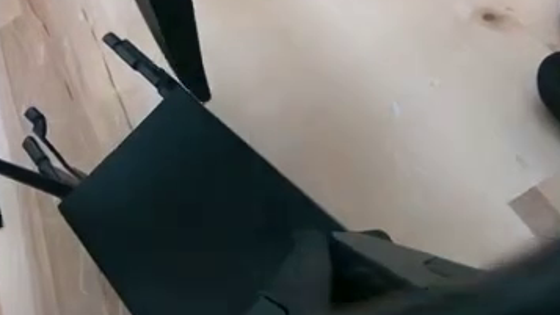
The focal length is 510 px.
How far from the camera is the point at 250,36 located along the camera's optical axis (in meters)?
0.216

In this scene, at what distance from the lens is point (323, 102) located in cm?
19.0

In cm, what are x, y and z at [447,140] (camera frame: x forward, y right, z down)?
(16.7, 5.5, -0.6)

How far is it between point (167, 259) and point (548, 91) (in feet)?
0.399

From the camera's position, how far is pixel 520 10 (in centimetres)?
17.8

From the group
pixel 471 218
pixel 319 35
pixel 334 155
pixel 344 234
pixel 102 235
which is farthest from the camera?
pixel 319 35

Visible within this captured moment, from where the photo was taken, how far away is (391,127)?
176 mm

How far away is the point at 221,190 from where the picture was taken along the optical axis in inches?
4.95

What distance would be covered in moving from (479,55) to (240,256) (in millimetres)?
113

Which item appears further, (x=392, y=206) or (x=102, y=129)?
(x=102, y=129)

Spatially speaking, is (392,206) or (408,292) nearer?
(408,292)

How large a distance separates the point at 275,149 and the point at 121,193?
6.8 centimetres

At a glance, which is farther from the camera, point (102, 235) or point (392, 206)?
point (392, 206)

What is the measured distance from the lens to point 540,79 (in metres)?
0.156

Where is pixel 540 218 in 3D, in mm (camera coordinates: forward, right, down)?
(147, 76, 18)

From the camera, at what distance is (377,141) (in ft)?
0.575

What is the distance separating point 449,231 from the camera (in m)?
0.154

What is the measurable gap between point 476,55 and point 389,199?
0.197 feet

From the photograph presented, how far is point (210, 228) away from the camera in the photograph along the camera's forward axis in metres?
0.122

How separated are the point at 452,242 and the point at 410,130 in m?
0.041

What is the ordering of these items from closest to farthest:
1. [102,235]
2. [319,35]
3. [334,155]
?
[102,235], [334,155], [319,35]

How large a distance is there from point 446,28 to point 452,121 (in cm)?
3.9

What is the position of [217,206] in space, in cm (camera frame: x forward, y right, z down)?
(12.4, -1.5, 1.2)
